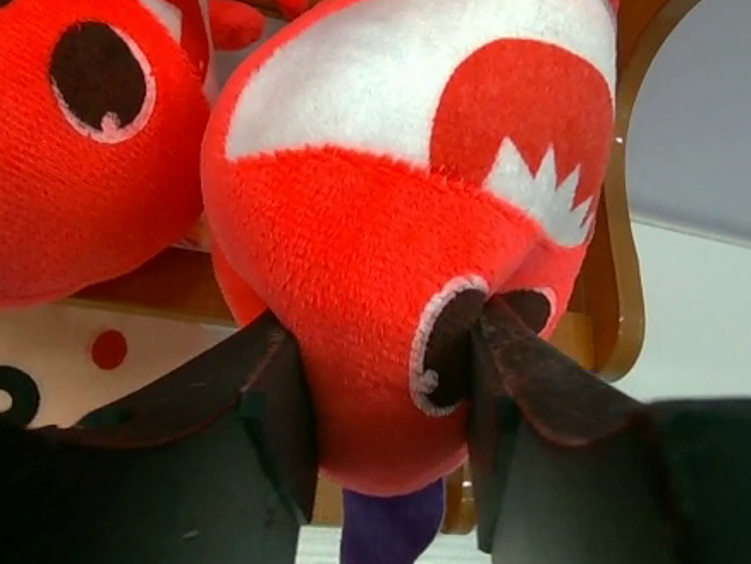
Q: Depth to the purple fin at pixel x=389, y=532, please.
A: The purple fin at pixel x=389, y=532 sits about 13.1 centimeters away.
